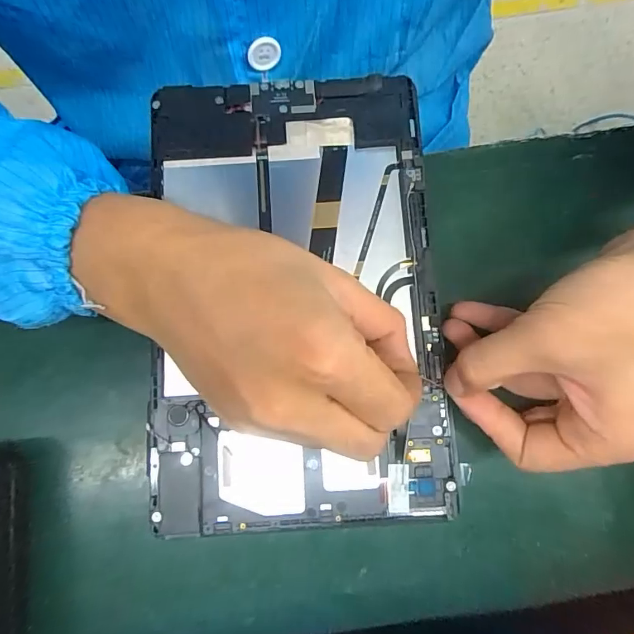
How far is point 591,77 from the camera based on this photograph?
109.3cm

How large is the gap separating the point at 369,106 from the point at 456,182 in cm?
7.0

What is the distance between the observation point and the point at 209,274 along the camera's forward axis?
167 mm

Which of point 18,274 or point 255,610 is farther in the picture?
point 255,610

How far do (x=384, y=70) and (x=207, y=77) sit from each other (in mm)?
112

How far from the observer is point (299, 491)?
0.719ft

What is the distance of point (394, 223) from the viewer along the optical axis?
0.801 feet

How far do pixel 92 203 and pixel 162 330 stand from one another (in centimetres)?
5.9

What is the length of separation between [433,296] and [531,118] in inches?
41.89

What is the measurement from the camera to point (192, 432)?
0.729 ft

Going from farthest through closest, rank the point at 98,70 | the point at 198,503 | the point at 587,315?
the point at 98,70
the point at 198,503
the point at 587,315

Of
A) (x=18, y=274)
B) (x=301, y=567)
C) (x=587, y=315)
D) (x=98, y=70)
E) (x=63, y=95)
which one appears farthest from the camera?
(x=63, y=95)

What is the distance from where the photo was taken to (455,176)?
0.27m

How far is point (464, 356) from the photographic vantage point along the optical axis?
197 mm

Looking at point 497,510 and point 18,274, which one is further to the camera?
point 497,510

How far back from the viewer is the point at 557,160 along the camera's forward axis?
0.28 metres

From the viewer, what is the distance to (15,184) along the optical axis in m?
0.18

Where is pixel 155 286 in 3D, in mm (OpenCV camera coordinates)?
(-65, -12, 178)

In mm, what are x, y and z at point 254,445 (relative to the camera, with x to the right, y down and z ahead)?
(-31, 64, 222)

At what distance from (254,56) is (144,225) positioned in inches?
5.65

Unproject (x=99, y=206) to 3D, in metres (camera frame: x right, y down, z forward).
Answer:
(-0.089, -0.045, 0.182)

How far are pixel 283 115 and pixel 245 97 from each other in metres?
0.03

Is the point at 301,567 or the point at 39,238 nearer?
the point at 39,238
